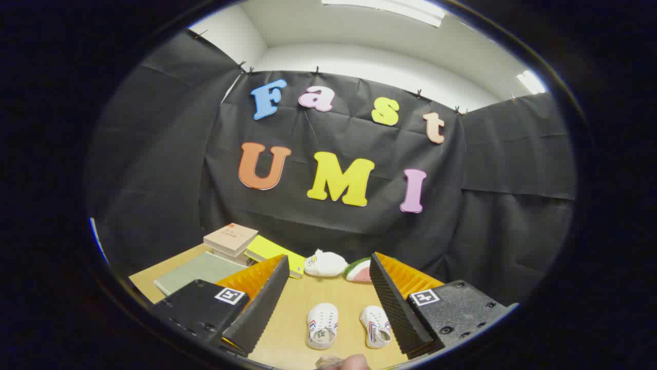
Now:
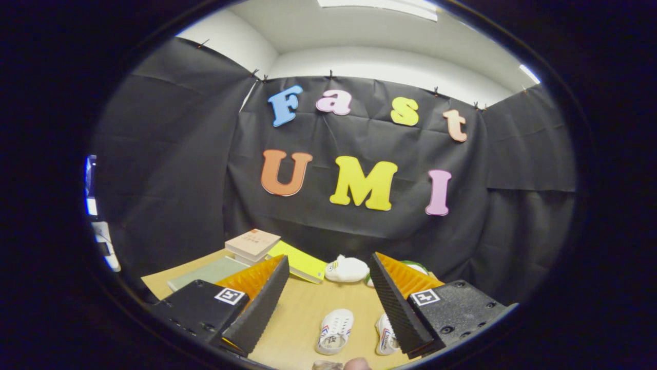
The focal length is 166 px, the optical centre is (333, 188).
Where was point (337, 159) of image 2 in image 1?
[316, 155]
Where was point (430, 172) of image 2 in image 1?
[406, 171]
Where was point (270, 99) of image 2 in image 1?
[253, 92]
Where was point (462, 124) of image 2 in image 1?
[440, 127]
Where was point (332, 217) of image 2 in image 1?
[308, 211]
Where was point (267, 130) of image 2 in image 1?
[247, 123]
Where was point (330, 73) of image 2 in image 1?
[317, 69]
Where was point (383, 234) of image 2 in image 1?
[358, 229]
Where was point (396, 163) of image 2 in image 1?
[373, 160]
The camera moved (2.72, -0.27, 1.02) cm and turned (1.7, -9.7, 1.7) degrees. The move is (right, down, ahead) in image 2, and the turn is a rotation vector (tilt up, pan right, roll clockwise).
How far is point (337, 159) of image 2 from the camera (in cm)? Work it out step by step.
Match in image 1: (316, 155)
Lens distortion: too large to triangulate
Depth ≈ 96.1 cm
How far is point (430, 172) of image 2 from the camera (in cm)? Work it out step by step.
Match in image 1: (406, 171)
Lens distortion: too large to triangulate
Depth ≈ 89.0 cm
